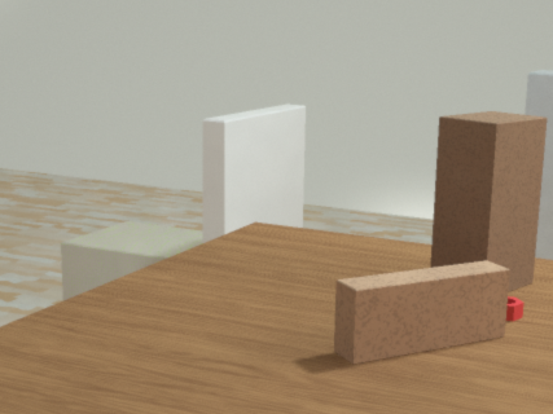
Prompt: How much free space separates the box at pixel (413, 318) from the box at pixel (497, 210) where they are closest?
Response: roughly 2.7 inches

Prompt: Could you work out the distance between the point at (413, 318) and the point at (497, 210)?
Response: roughly 6.8 inches

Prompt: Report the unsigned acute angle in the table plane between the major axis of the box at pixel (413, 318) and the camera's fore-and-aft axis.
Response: roughly 64°

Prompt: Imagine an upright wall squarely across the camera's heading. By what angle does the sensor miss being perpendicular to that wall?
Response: roughly 78°

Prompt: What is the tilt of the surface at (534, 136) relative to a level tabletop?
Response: roughly 90°

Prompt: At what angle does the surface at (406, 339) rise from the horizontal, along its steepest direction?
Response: roughly 90°

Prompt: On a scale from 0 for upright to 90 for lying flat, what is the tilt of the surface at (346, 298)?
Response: roughly 0°

